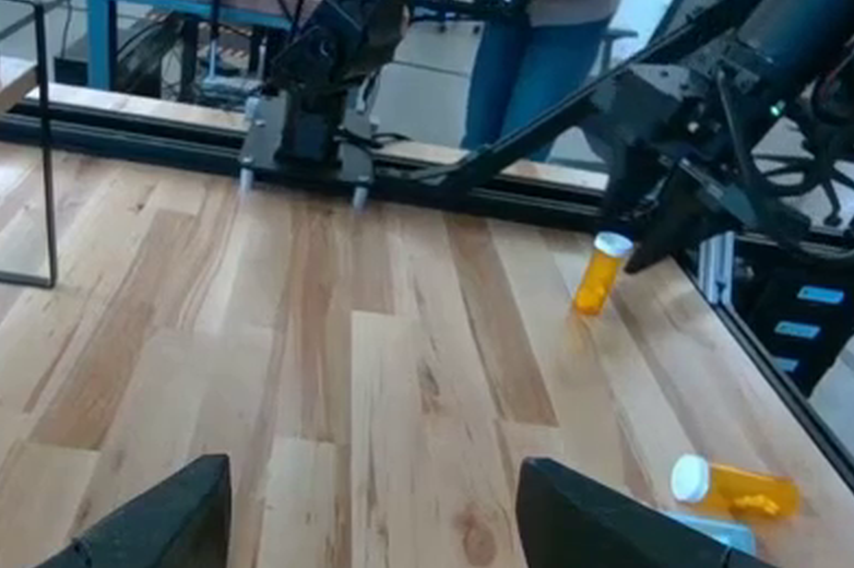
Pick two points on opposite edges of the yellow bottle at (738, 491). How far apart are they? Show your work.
Physical size ≈ 6.9 cm
Endpoints: (674, 474), (796, 507)
Size in the image = sqrt((796 - 674)^2 + (507 - 474)^2) = 126 px
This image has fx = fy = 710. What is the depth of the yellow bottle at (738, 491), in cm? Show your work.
Depth = focal length * physical size / size in the image = 710 * 6.9 / 126 = 38.9 cm
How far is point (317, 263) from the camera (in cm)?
55.7
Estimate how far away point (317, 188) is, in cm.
65.6
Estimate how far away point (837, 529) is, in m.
0.400
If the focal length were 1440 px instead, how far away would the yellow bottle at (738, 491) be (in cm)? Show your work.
Depth = focal length * physical size / size in the image = 1440 * 6.9 / 126 = 78.9 cm
